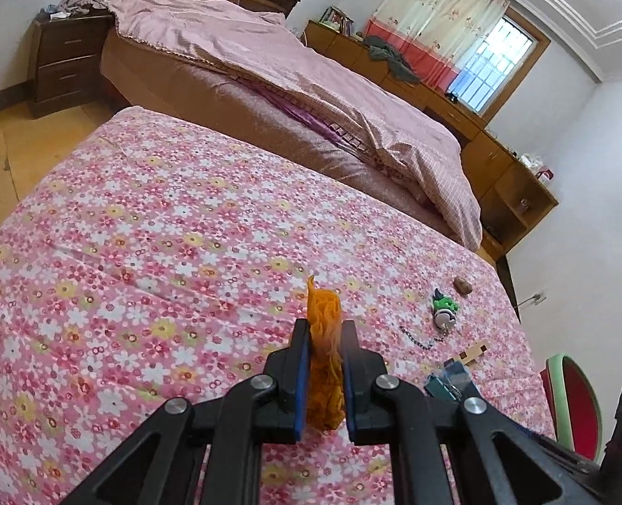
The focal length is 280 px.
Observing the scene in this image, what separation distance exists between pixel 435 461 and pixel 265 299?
0.139 m

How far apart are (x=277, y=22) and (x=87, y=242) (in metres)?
2.668

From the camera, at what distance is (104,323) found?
111 mm

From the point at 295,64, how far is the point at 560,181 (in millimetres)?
2384

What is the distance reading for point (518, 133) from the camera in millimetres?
2356

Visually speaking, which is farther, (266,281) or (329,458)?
(266,281)

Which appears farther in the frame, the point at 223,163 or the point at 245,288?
the point at 223,163

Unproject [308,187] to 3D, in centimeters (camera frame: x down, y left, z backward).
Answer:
(-6.5, 0.2, -28.0)

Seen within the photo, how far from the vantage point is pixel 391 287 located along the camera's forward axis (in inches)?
9.25

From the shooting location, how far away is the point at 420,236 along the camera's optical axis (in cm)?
32.4

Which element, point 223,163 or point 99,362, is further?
point 223,163

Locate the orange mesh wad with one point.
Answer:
(325,365)

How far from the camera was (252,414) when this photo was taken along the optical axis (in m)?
0.064

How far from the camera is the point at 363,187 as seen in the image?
706mm

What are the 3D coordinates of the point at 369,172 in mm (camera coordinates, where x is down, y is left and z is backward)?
(-209, -150, -705)

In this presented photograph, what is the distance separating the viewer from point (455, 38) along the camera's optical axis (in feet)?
7.072

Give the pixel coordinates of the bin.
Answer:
(572, 406)

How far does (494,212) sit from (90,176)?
9.368 ft

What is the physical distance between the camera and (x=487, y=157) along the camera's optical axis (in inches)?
90.54
